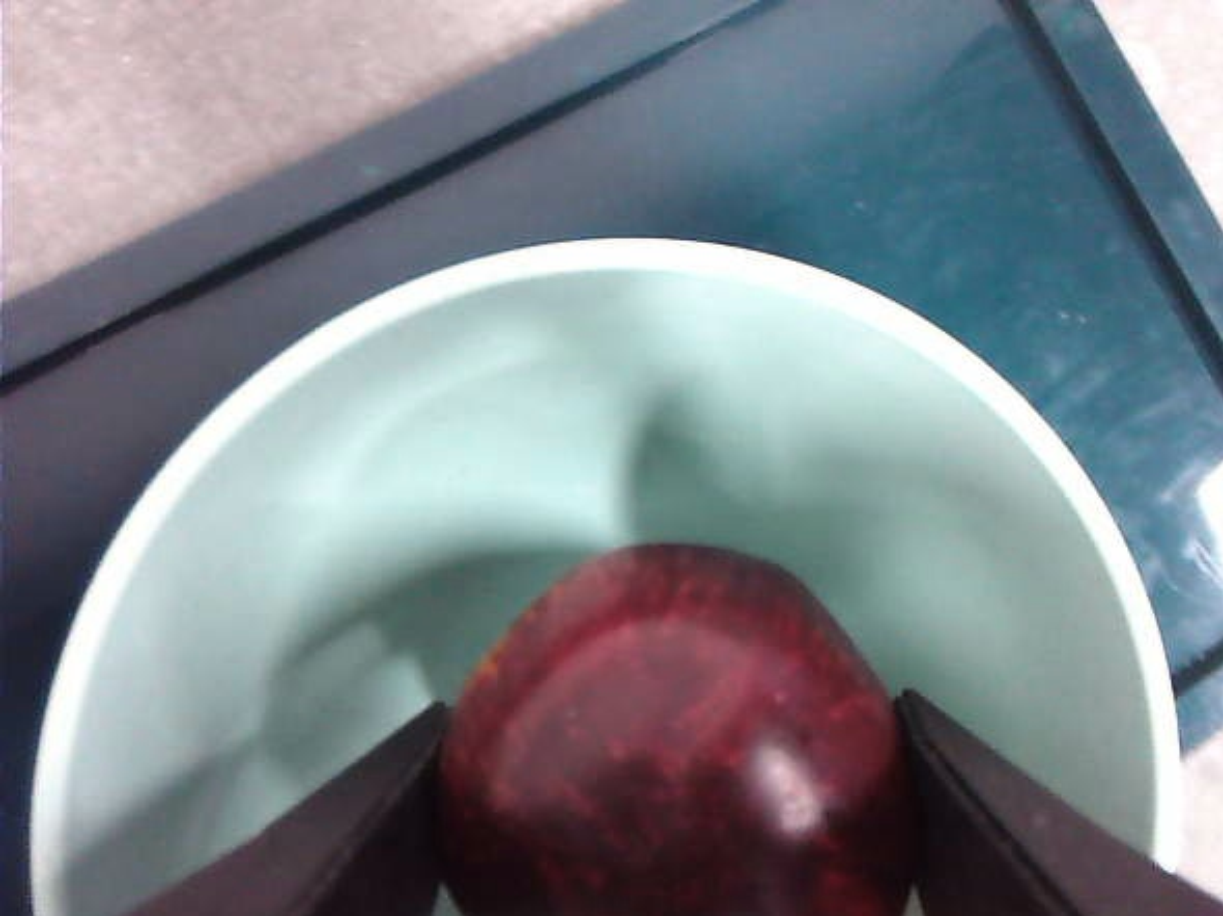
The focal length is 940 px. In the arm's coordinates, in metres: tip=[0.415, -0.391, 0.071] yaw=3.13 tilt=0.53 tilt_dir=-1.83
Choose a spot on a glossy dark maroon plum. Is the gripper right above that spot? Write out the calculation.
Glossy dark maroon plum: at (678, 817)
Going straight down, the gripper lands at: (686, 724)
Gap right in the image ≈ -0.006 m
Gap up in the image ≈ -0.006 m
Image right, in the arm's axes = (cos(yaw), sin(yaw)) = (cos(3.13), sin(3.13)) = (-1.000, 0.012)
Image up, in the arm's axes = (-sin(yaw), cos(yaw)) = (-0.012, -1.000)
Move = gap right * image right + gap up * image up = -0.006 * (-1.000, 0.012) + (-0.006) * (-0.012, -1.000) = (0.006, 0.006) m
Goal = tip + move = (0.415, -0.391) + (0.006, 0.006) = (0.421, -0.385) m
Length of the move = sqrt(0.006^2 + 0.006^2) = 0.008 m
Lined up (within 0.02 m)? 0.008 < 0.02, so yes
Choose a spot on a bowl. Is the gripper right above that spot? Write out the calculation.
Bowl: at (523, 413)
Going straight down, the gripper lands at: (686, 724)
Gap right in the image ≈ -0.022 m
Gap up in the image ≈ 0.043 m
Image right, in the arm's axes = (cos(yaw), sin(yaw)) = (cos(3.13), sin(3.13)) = (-1.000, 0.012)
Image up, in the arm's axes = (-sin(yaw), cos(yaw)) = (-0.012, -1.000)
Move = gap right * image right + gap up * image up = -0.022 * (-1.000, 0.012) + 0.043 * (-0.012, -1.000) = (0.021, -0.043) m
Goal = tip + move = (0.415, -0.391) + (0.021, -0.043) = (0.436, -0.434) m
Length of the move = sqrt(0.021^2 + (-0.043)^2) = 0.048 m
Lined up (within 0.02 m)? 0.048 >= 0.02, so no
